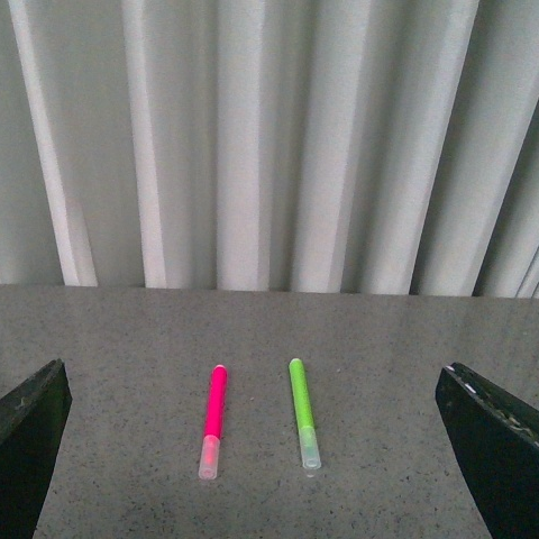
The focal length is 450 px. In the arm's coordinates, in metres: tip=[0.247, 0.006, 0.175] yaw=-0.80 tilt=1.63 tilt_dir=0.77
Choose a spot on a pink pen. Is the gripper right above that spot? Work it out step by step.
Pink pen: pixel (212, 419)
Spot straight below the gripper: below the image
Error right in the image ≈ -0.012 m
Error up in the image ≈ 0.236 m
Image right, in the arm's axes = (cos(yaw), sin(yaw)) = (cos(-0.80), sin(-0.80)) = (0.697, -0.717)
Image up, in the arm's axes = (-sin(yaw), cos(yaw)) = (0.717, 0.697)
Move = error right * image right + error up * image up = -0.012 * (0.697, -0.717) + 0.236 * (0.717, 0.697) = (0.161, 0.173) m
New position = tip + move = (0.247, 0.006) + (0.161, 0.173) = (0.408, 0.179) m
Distance to move = sqrt(0.161^2 + 0.173^2) = 0.236 m
Lined up (within 0.02 m)? 0.236 >= 0.02, so no
